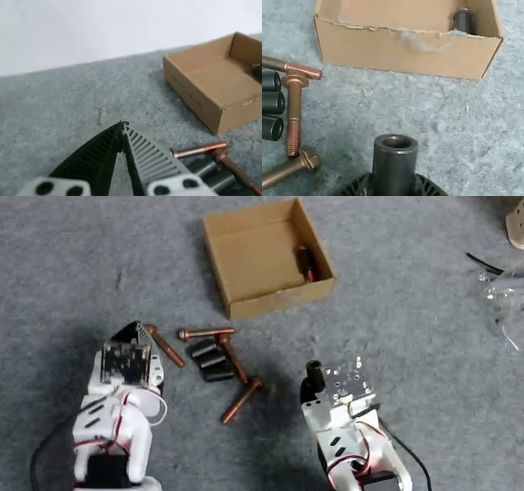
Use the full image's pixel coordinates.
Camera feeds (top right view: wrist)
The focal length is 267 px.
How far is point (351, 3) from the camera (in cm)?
29.7
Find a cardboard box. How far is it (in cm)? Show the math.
Pixel: (404, 47)
Edges: (316, 33), (502, 33)
Apparent size = 502 - 316 = 186 px
True size ≈ 15.4 cm
Depth = focal length · true size / apparent size = 267 · 15.4 / 186 = 22.1 cm
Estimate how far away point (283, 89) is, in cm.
22.7
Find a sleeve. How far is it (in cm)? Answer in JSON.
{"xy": [394, 157], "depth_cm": 11.4}
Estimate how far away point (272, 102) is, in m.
0.20
